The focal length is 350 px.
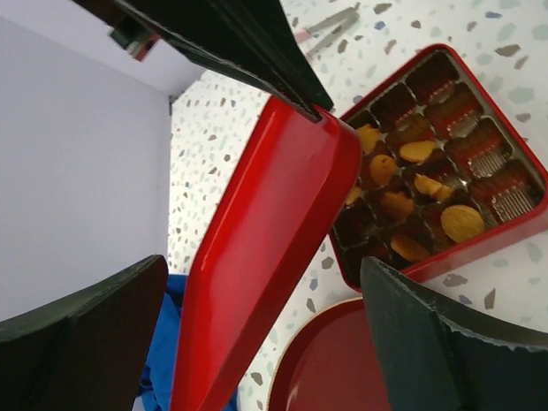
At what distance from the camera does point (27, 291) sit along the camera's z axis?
554 millimetres

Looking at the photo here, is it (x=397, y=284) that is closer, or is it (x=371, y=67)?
(x=397, y=284)

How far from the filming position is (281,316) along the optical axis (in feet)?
1.487

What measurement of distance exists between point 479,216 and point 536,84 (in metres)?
0.133

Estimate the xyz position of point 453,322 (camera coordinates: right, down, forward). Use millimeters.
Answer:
(41, 27, 78)

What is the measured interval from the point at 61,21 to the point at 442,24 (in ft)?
2.342

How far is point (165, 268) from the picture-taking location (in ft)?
0.480

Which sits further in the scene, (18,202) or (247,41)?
(18,202)

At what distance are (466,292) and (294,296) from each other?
208mm

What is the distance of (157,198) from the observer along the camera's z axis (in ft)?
2.570

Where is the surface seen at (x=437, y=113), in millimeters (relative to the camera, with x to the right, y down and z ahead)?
(157, -88, 324)

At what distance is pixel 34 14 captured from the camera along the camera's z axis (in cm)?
67.9

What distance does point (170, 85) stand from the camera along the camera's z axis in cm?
88.2

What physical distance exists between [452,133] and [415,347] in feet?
0.986

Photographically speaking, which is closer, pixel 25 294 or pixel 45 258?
pixel 25 294

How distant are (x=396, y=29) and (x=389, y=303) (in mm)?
412

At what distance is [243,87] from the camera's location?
643 millimetres

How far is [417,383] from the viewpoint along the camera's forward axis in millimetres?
88

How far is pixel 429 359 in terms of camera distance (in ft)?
0.269

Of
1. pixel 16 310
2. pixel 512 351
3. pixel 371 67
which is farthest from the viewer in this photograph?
pixel 16 310

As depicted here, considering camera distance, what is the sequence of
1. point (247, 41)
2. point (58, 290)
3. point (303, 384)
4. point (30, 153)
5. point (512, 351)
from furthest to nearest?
1. point (30, 153)
2. point (58, 290)
3. point (303, 384)
4. point (247, 41)
5. point (512, 351)

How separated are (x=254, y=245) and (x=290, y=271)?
0.086 m

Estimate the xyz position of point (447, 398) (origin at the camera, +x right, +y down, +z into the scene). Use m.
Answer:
(0.038, 0.042, 0.073)
